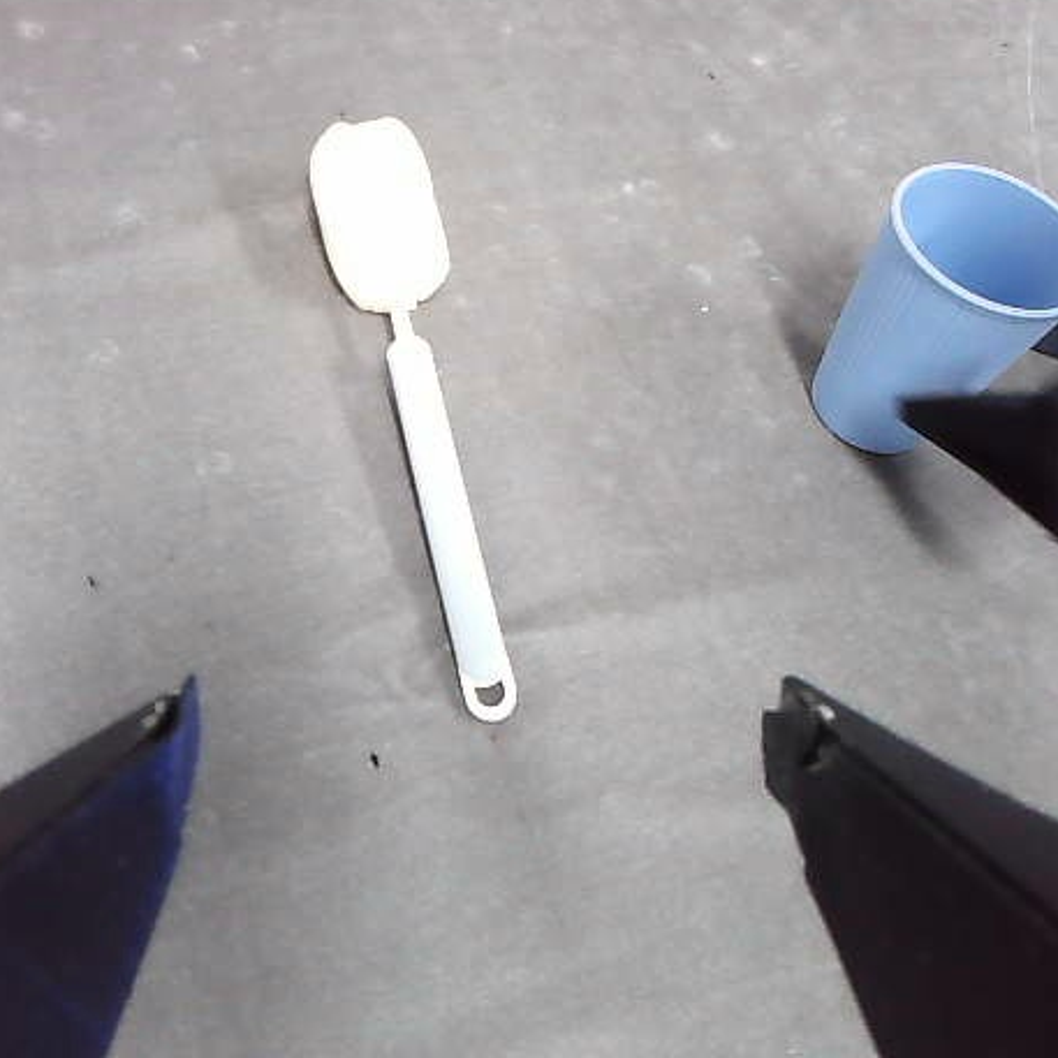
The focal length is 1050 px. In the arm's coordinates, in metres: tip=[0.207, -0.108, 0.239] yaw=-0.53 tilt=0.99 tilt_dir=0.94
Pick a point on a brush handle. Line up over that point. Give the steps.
Brush handle: at (461, 577)
Going straight down, the gripper lands at: (374, 1039)
Offset right in the picture ≈ 0.023 m
Offset up in the picture ≈ 0.153 m
Picture right, in the arm's axes = (cos(yaw), sin(yaw)) = (cos(-0.53), sin(-0.53)) = (0.863, -0.506)
Picture up, in the arm's axes = (-sin(yaw), cos(yaw)) = (0.506, 0.863)
Move = offset right * picture right + offset up * picture up = 0.023 * (0.863, -0.506) + 0.153 * (0.506, 0.863) = (0.097, 0.120) m
Goal = tip + move = (0.207, -0.108) + (0.097, 0.120) = (0.304, 0.012) m
Distance to move = sqrt(0.097^2 + 0.120^2) = 0.154 m
Lined up to begin with (within 0.02 m)? 0.154 >= 0.02, so no
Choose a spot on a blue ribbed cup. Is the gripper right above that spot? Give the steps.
Blue ribbed cup: at (975, 265)
Going straight down, the gripper lands at: (374, 1039)
Offset right in the picture ≈ 0.230 m
Offset up in the picture ≈ 0.282 m
Picture right, in the arm's axes = (cos(yaw), sin(yaw)) = (cos(-0.53), sin(-0.53)) = (0.863, -0.506)
Picture up, in the arm's axes = (-sin(yaw), cos(yaw)) = (0.506, 0.863)
Move = offset right * picture right + offset up * picture up = 0.230 * (0.863, -0.506) + 0.282 * (0.506, 0.863) = (0.341, 0.127) m
Goal = tip + move = (0.207, -0.108) + (0.341, 0.127) = (0.548, 0.019) m
Distance to move = sqrt(0.341^2 + 0.127^2) = 0.364 m
Lined up (within 0.02 m)? 0.364 >= 0.02, so no
